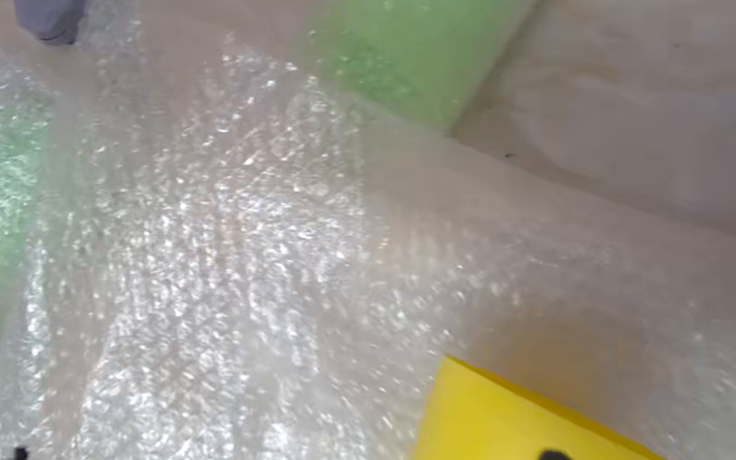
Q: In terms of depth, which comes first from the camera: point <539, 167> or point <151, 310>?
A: point <151, 310>
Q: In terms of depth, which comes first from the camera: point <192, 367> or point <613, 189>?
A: point <192, 367>
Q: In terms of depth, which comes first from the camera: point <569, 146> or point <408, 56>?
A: point <408, 56>
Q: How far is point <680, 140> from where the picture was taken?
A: 28.9 centimeters
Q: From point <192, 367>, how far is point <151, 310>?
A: 2.8 centimeters
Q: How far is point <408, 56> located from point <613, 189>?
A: 12.3 centimeters
